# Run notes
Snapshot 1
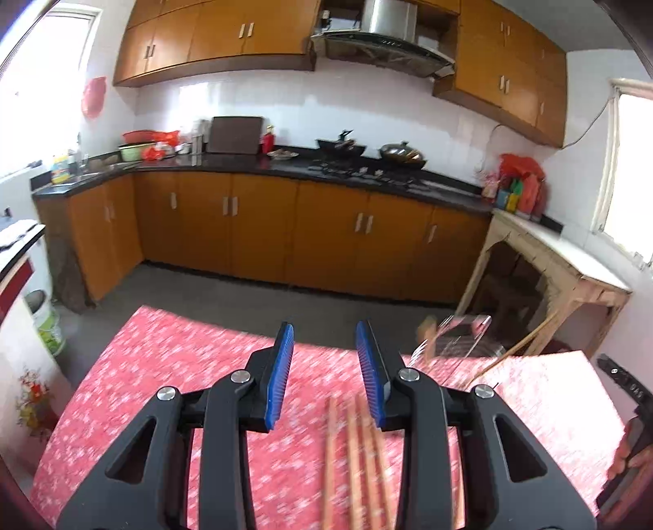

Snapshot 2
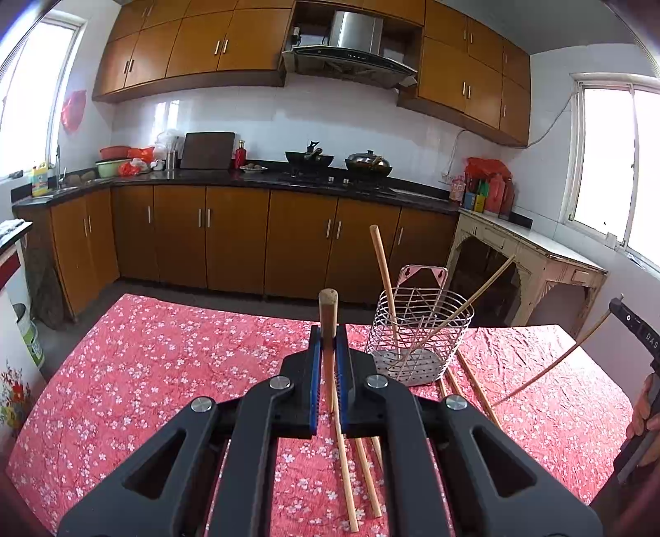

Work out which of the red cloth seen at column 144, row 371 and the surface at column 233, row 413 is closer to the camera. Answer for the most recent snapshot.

That's the surface at column 233, row 413.

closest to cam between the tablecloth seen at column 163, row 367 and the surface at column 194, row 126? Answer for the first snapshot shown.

Should be the tablecloth seen at column 163, row 367.

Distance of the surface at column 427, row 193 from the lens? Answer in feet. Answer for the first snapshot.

I'd say 4.3 ft.

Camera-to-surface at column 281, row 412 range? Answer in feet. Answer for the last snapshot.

0.2 ft or so.

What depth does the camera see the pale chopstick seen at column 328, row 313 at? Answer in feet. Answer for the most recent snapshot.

The camera is 0.4 ft from the pale chopstick seen at column 328, row 313.

